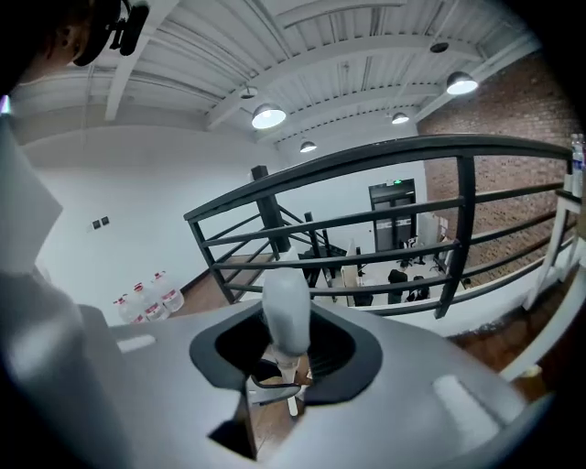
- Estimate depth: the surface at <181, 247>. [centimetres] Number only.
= 178.1
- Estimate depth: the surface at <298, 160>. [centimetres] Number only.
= 514.5
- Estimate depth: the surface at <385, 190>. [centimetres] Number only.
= 455.7
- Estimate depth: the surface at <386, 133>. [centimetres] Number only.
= 366.8
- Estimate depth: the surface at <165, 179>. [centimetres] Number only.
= 157.5
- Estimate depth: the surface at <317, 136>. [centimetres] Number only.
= 456.1
